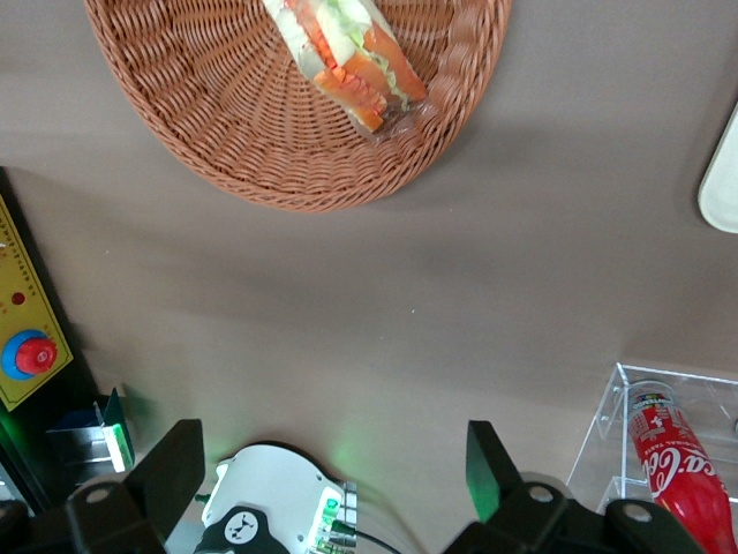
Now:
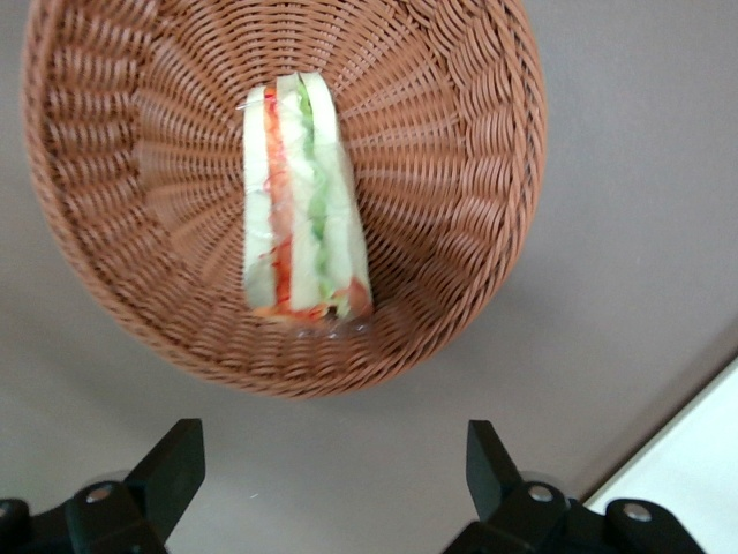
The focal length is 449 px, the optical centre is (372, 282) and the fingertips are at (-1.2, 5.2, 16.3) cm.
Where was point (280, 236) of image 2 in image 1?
[308, 23]
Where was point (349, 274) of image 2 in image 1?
[368, 18]
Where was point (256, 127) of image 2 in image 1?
out of view
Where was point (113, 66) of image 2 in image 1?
out of view
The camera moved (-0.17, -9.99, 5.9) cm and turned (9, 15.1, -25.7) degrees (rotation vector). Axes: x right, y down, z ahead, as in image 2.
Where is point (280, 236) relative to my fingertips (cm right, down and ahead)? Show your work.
Same point in image 1: (308, 23)
Lens distortion: small
With the camera's turn undone = (308, 23) rotated by (-9, -15.1, 25.7) degrees = (297, 73)
Shift in y = 73 − 236 = -163 px
Pixels from centre = 73 − 282 = -209 px
Depth = (focal length × move down − pixels from centre × move ahead) ÷ shift = (449 × (-9.99) − (-209) × 5.9) ÷ (-163) = (-4485.51 − (-1233.1)) ÷ (-163) = -3252.41 ÷ (-163) = 20.0 cm
Right of the camera = (x − centre x) × depth ÷ focal length = (280 − 372) × 20.0 ÷ 449 = -4.1 cm
Down from the camera = (y − centre y) × depth ÷ focal length = (236 − 282) × 20.0 ÷ 449 = -2.0 cm
Offset = (right, down, depth) − fingertips = (-4.1, -2.0, 20.0) − (-1.2, 5.2, 16.3) = (-2.9, -7.2, 3.7) cm
Between the fingers? no
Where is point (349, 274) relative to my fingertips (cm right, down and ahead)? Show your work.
Same point in image 1: (368, 18)
Lens distortion: small
With the camera's turn undone = (368, 18) rotated by (-9, -15.1, 25.7) degrees = (350, 100)
Shift in y = 100 − 274 = -174 px
Pixels from centre = 100 − 282 = -182 px
Depth = (focal length × move down − pixels from centre × move ahead) ÷ shift = (449 × (-9.99) − (-182) × 5.9) ÷ (-174) = (-4485.51 − (-1073.8)) ÷ (-174) = -3411.71 ÷ (-174) = 19.6 cm
Right of the camera = (x − centre x) × depth ÷ focal length = (349 − 372) × 19.6 ÷ 449 = -1.0 cm
Down from the camera = (y − centre y) × depth ÷ focal length = (274 − 282) × 19.6 ÷ 449 = -0.3 cm
Offset = (right, down, depth) − fingertips = (-1.0, -0.3, 19.6) − (-1.2, 5.2, 16.3) = (0.2, -5.5, 3.3) cm
Between the fingers? no
